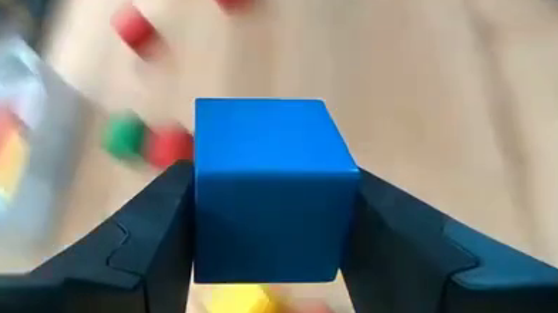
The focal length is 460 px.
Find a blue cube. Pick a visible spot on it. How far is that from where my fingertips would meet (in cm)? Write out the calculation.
Where the fingertips would meet: at (258, 187), depth ≈ 11.0 cm
Blue cube: at (272, 188), depth ≈ 8.5 cm
Forward = object depth − fingertip depth = 8.5 − 11.0 = -2.5 cm
Right of the fingertips ≈ 0.0 cm
Down from the fingertips ≈ -0.4 cm
Distance = √(forward² + right² + down²) = √((-2.5)² + 0.0² + (-0.4)²) = 2.5 cm
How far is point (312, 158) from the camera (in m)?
0.088
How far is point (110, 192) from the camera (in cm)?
40.1
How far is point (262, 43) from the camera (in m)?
0.392
